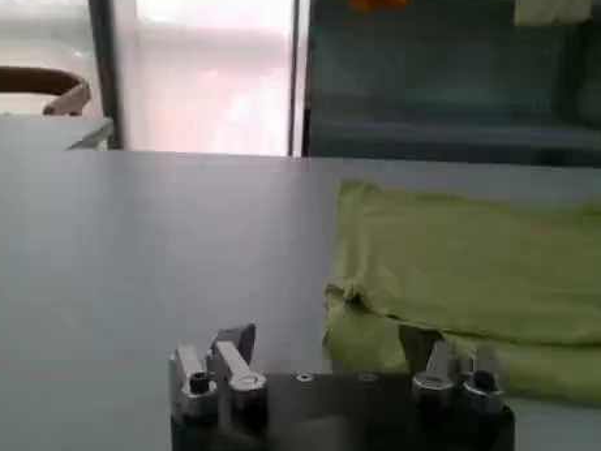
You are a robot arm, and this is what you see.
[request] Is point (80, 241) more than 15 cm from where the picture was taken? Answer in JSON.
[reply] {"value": true}
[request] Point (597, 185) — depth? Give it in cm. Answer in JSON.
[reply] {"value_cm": 55.9}
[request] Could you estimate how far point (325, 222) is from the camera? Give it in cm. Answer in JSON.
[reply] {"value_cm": 40.5}
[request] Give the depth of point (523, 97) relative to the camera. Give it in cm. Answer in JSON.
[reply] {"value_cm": 150.4}
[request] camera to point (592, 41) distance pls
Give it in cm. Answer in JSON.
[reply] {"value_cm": 140.3}
